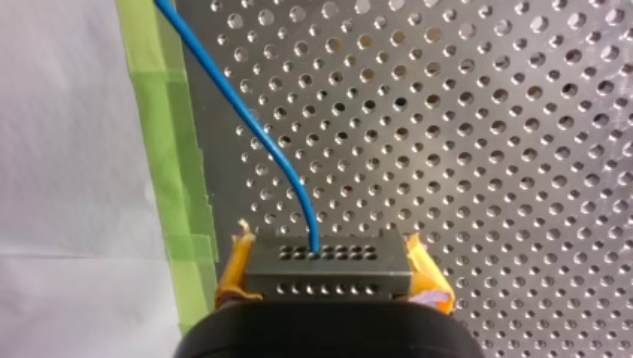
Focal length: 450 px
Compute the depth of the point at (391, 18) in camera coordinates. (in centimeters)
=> About 27.0 cm.
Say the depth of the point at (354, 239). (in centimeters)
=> About 12.4 cm.
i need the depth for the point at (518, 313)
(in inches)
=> About 13.7 in.
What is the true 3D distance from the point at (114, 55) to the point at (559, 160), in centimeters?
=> About 30.3 cm.
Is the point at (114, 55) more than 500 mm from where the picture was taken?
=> No.
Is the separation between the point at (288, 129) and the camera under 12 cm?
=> No.
